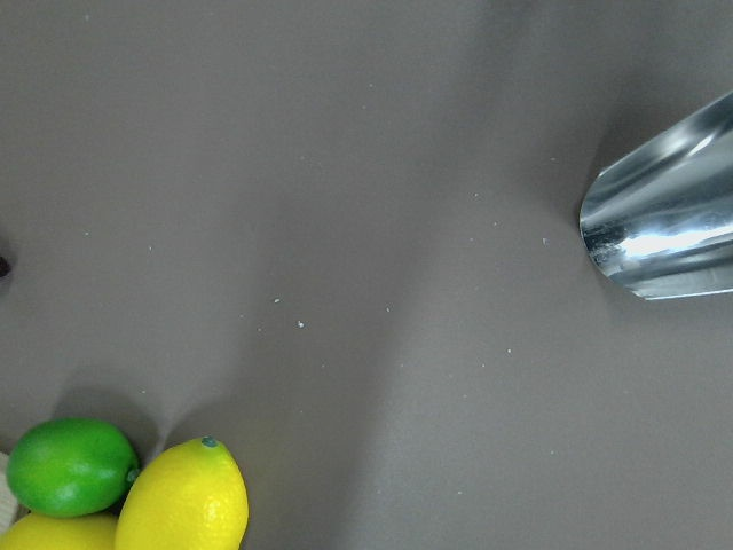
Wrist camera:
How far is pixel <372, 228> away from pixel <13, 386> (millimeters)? roughly 252 millimetres
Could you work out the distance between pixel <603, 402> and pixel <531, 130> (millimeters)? roughly 153 millimetres
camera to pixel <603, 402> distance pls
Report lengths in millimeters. roughly 290 millimetres
